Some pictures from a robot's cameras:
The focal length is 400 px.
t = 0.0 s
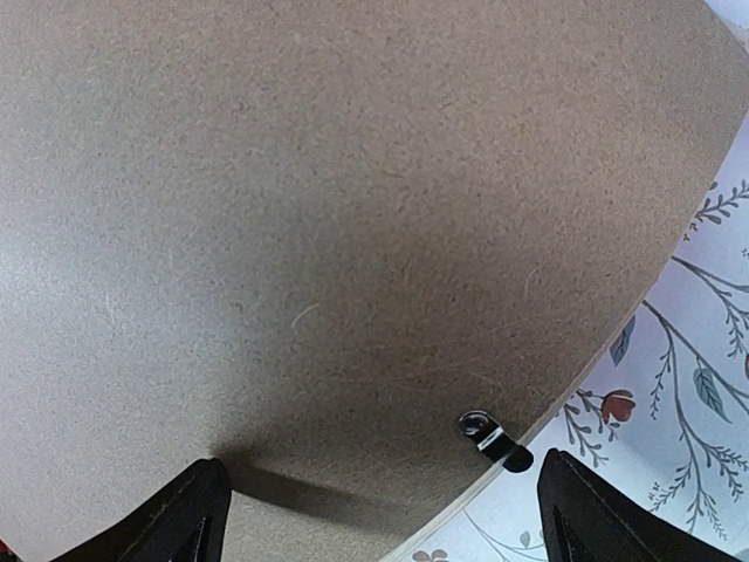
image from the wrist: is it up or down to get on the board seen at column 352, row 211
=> up
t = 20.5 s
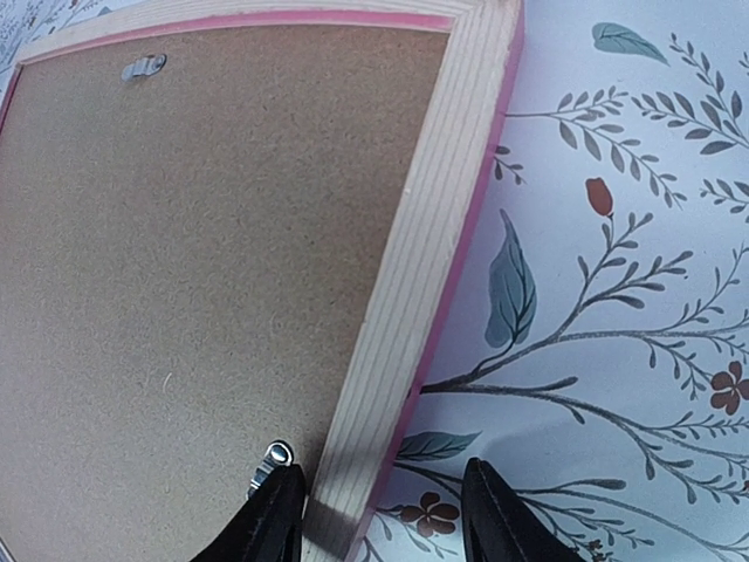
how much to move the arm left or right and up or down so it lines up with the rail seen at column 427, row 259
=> 1.1cm to the right, 5.2cm up
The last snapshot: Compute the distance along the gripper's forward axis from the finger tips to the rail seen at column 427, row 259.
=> approximately 2.3cm
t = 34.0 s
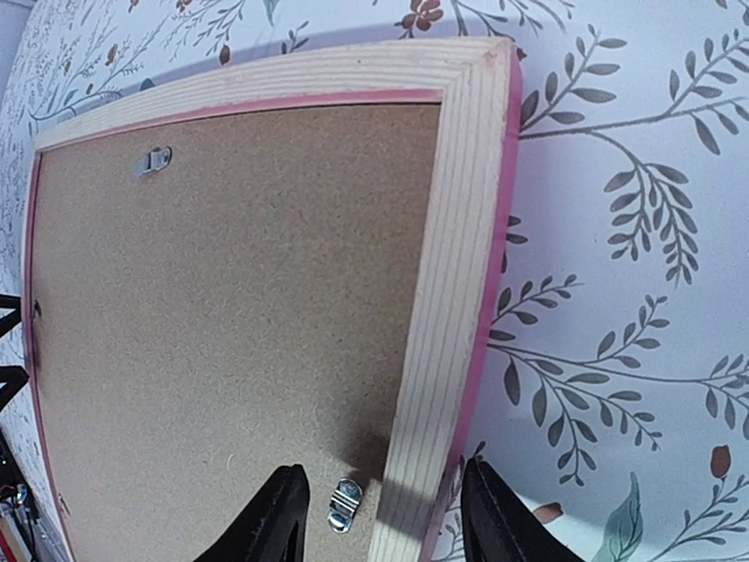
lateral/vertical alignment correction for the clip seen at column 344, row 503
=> 1.1cm to the left, 1.8cm down
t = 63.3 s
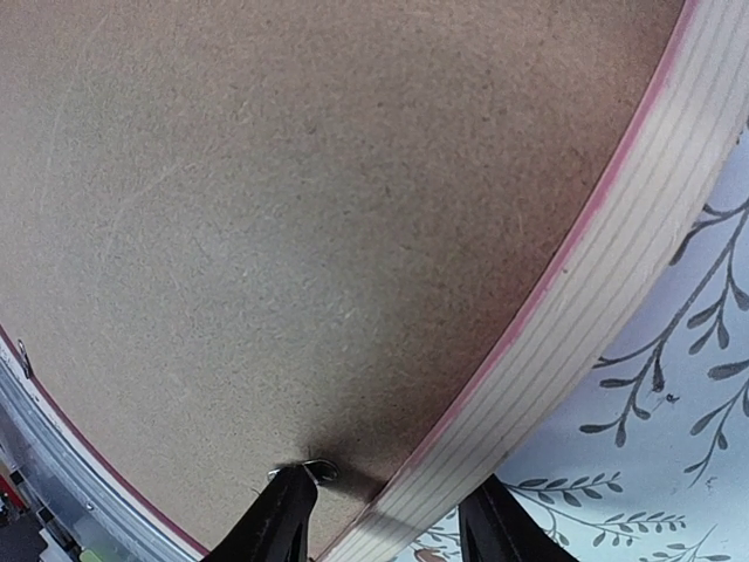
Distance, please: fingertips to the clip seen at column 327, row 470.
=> approximately 1.5cm
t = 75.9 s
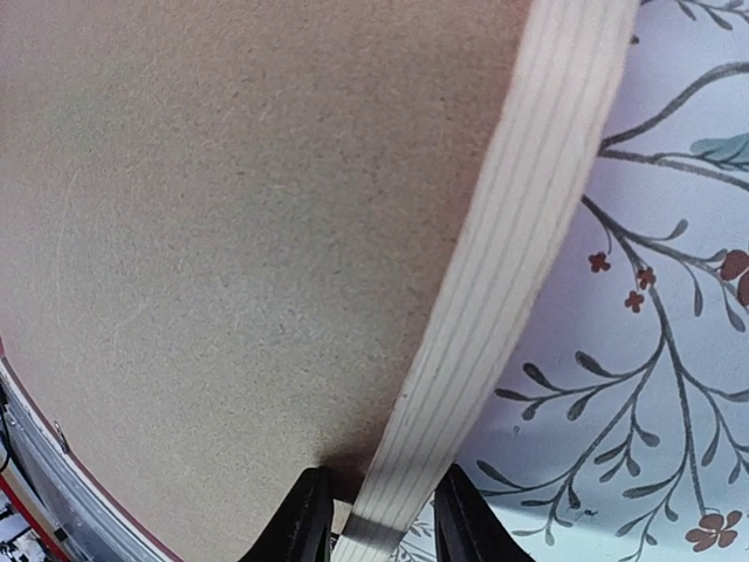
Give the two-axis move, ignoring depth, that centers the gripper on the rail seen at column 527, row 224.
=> 2.3cm to the right, 6.9cm up
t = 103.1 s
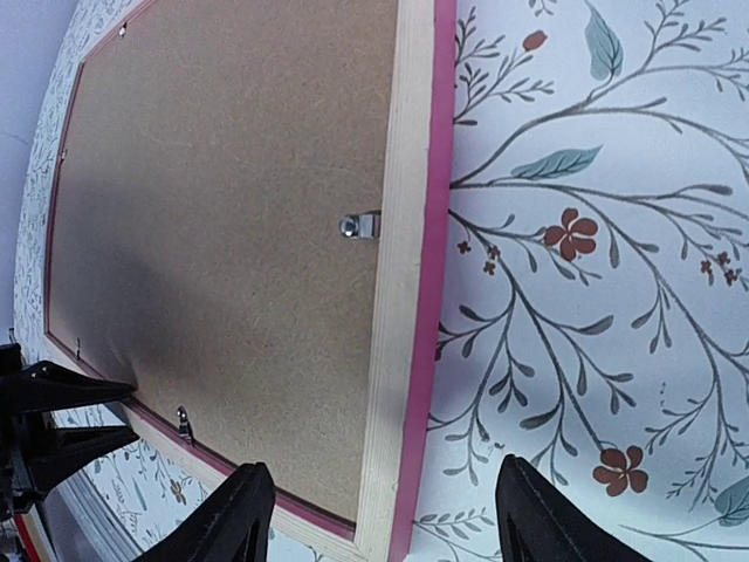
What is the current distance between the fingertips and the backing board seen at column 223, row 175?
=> approximately 14.6cm
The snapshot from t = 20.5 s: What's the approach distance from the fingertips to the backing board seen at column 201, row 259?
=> approximately 4.9cm
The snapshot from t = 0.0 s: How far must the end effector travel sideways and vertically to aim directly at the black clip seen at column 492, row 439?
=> 2.5cm to the right, 1.8cm up
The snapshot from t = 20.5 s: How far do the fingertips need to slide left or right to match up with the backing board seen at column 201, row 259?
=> 5.8cm to the left
